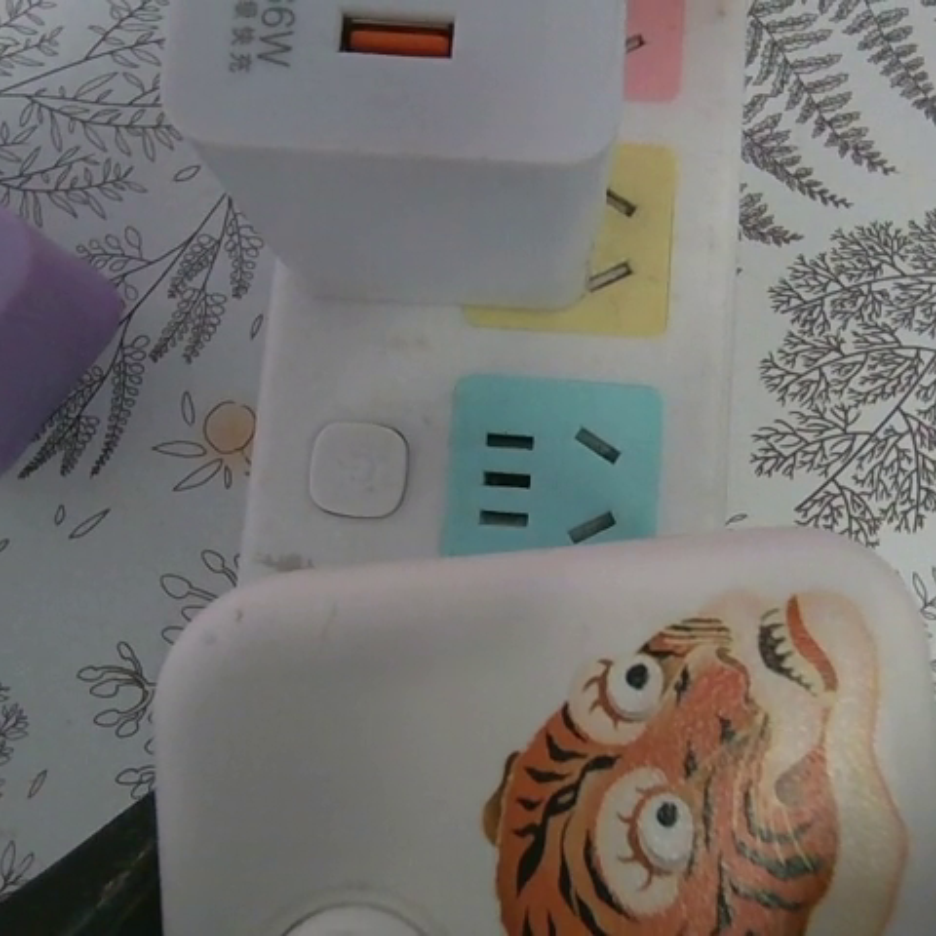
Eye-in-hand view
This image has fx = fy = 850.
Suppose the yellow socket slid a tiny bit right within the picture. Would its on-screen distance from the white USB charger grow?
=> yes
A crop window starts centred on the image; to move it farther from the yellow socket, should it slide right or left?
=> left
